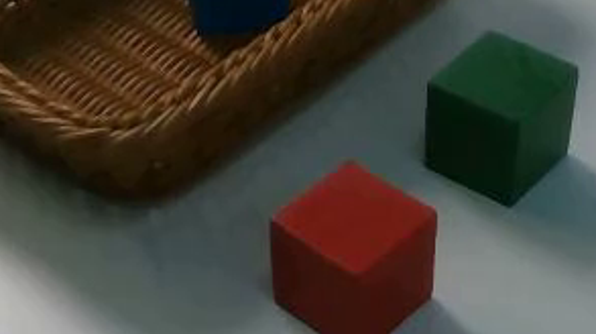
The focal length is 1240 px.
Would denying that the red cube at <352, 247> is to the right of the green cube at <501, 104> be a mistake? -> No
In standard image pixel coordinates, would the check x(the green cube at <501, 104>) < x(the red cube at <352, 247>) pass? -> No
